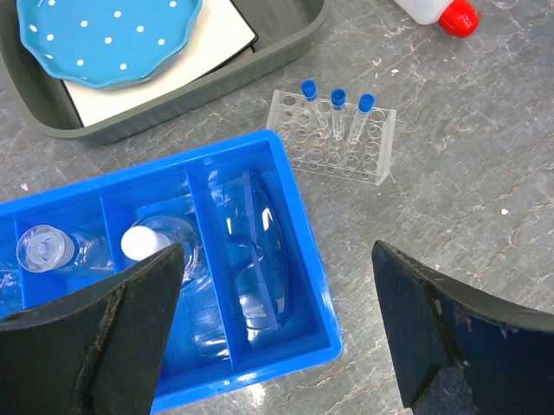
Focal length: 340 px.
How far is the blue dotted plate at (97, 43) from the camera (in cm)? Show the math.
Actual size: about 17.0 cm
Opposite edges: (23, 44), (185, 44)
Size in pixels = 185 - 23 = 162 px
Distance = focal length * actual size / size in pixels = 340 * 17.0 / 162 = 35.7 cm
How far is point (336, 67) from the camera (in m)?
0.409
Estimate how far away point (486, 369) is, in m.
0.066
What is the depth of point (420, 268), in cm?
11.0
